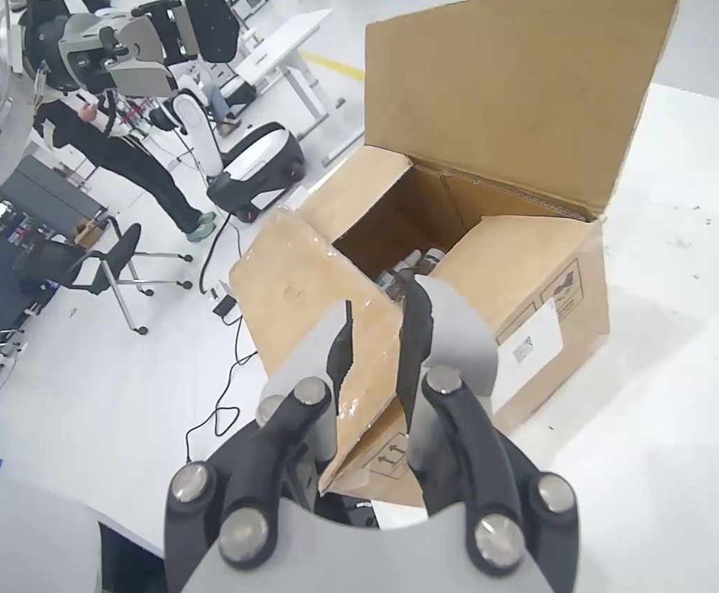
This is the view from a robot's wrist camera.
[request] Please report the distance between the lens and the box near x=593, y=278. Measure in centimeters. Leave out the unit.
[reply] 21.6
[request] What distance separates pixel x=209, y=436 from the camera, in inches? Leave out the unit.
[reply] 56.9
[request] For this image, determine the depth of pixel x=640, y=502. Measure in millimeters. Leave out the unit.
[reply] 223
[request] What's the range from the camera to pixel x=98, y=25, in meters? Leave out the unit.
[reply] 0.257
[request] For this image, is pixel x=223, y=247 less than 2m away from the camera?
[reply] nope
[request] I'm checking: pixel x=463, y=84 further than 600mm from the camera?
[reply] nope
